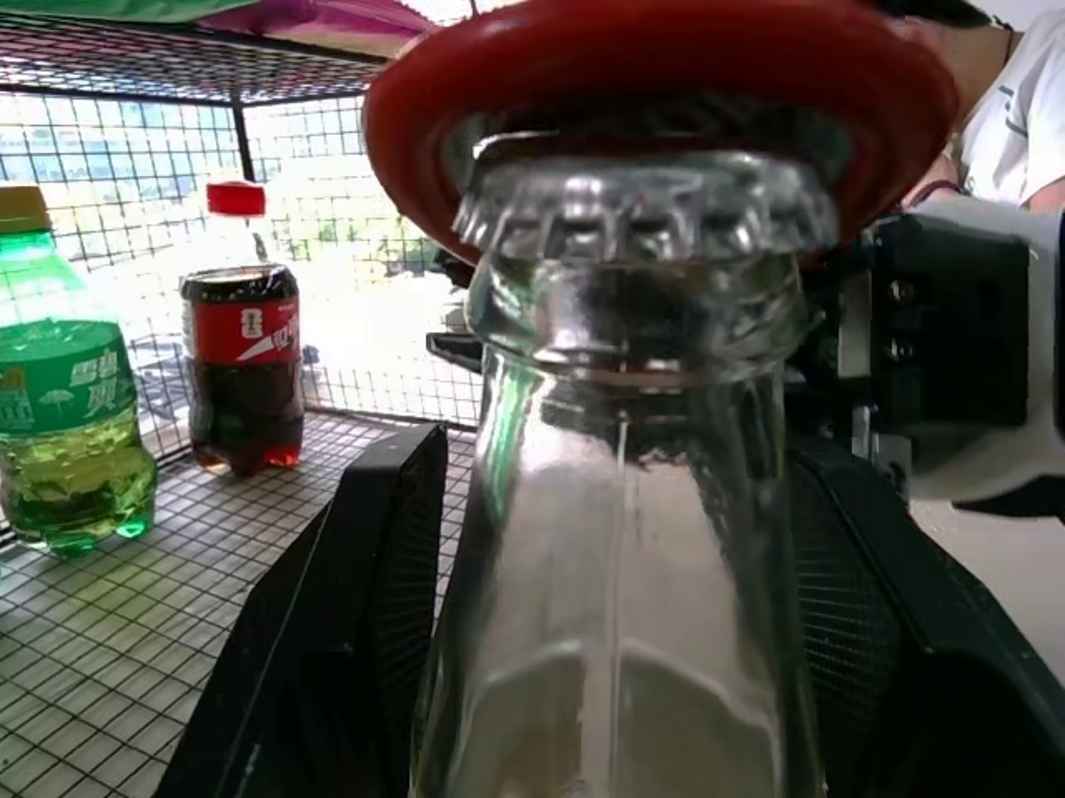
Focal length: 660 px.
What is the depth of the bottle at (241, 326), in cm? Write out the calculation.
Physical span ≈ 16.3 cm
Endpoints: (233, 182), (250, 472)
Span in the image = sqrt((250 - 233)^2 + (472 - 182)^2) = 290 px
Depth = focal length * physical span / span in the image = 660 * 16.3 / 290 = 37.1 cm
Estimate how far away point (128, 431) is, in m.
0.30
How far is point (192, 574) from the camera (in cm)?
29.5
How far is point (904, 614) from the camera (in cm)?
5.9
